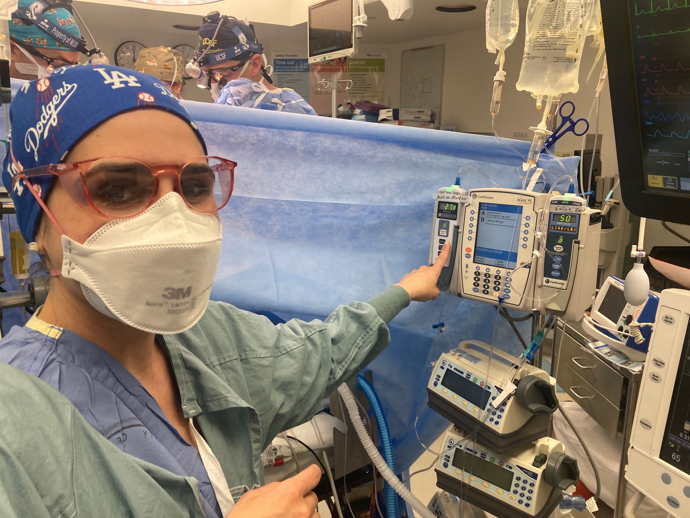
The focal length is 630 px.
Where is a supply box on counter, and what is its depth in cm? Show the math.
Pixel: (410, 123)
Edge pixels: (379, 121), (435, 125)
Size in pixels = √((435 - 379)² + (125 - 121)²) = 56 px
Real size ≈ 31.0 cm
Distance = focal length × real size / size in pixels = 630 × 31.0 / 56 = 348.8 cm
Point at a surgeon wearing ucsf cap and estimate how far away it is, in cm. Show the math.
Pixel: (240, 68)
Edge pixels: (199, 29), (315, 114)
Size in pixels = √((315 - 199)² + (114 - 29)²) = 144 px
Real size ≈ 51.1 cm
Distance = focal length × real size / size in pixels = 630 × 51.1 / 144 = 223.6 cm
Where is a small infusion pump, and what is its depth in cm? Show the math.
Pixel: (482, 394)
Edge pixels: (433, 371), (548, 419)
Size in pixels = √((548 - 433)² + (419 - 371)²) = 125 px
Real size ≈ 24.9 cm
Distance = focal length × real size / size in pixels = 630 × 24.9 / 125 = 125.5 cm
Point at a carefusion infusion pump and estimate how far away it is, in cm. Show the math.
Pixel: (526, 250)
Edge pixels: (433, 235), (597, 262)
Size in pixels = √((597 - 433)² + (262 - 235)²) = 166 px
Real size ≈ 32.9 cm
Distance = focal length × real size / size in pixels = 630 × 32.9 / 166 = 124.9 cm
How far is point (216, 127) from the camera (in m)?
1.33
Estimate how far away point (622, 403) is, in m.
1.52
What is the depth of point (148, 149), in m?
0.94
